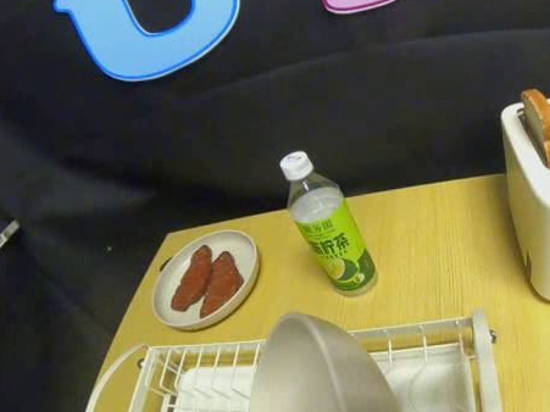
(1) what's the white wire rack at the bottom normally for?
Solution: It's normally used to hold dishes while they drain and dry.
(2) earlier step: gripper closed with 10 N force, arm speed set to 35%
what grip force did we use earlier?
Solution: 10 N
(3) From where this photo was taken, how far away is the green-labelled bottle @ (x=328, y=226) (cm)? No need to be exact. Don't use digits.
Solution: forty centimetres
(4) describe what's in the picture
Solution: A light wooden table against a dark backdrop holds a plate with two reddish-brown food pieces, a drink bottle, a white wire rack and a toaster with bread at the right edge, with a grey rounded object in the foreground.
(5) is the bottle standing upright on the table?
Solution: Yes, it's upright.
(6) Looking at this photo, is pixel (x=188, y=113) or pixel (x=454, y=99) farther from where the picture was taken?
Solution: pixel (x=188, y=113)
